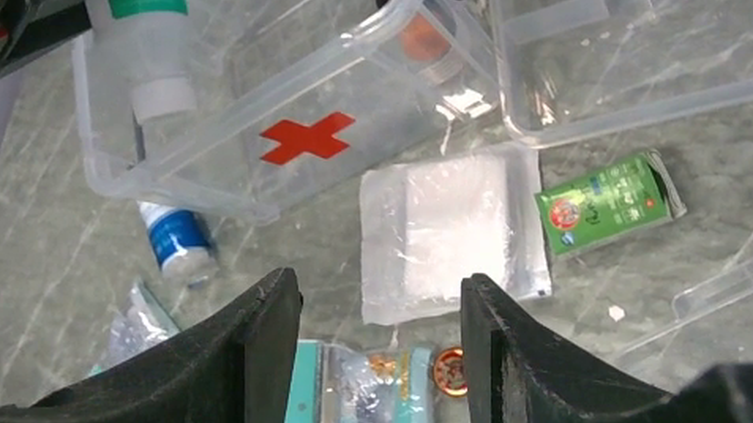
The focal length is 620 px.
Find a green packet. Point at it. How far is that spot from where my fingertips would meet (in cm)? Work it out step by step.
Where the fingertips would meet: at (390, 280), depth: about 14.9 cm
Green packet: at (632, 194), depth: about 28.8 cm
Ahead = object depth - fingertip depth = 28.8 - 14.9 = 13.9 cm
Right of the fingertips: about 11.0 cm
Down from the fingertips: about -2.4 cm
Total distance = sqrt(ahead^2 + right^2 + down^2) = sqrt(13.9^2 + 11.0^2 + (-2.4)^2) = 17.9 cm
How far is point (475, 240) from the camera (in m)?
0.330
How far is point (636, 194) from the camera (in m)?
0.287
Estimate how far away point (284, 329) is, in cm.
13.4
